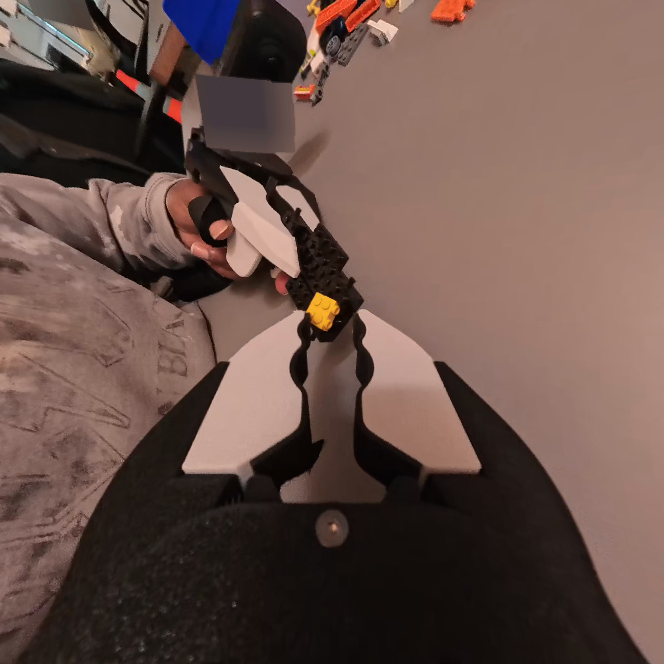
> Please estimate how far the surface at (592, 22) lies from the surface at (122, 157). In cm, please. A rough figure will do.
114
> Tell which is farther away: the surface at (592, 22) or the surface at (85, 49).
surface at (85, 49)
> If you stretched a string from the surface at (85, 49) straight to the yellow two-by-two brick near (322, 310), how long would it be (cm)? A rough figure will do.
529
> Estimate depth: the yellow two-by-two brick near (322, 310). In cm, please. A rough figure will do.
14
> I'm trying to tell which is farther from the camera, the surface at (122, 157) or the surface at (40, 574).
surface at (122, 157)
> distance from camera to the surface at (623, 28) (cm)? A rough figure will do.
13
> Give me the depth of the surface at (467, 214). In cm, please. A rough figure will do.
16
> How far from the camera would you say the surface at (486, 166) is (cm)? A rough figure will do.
16
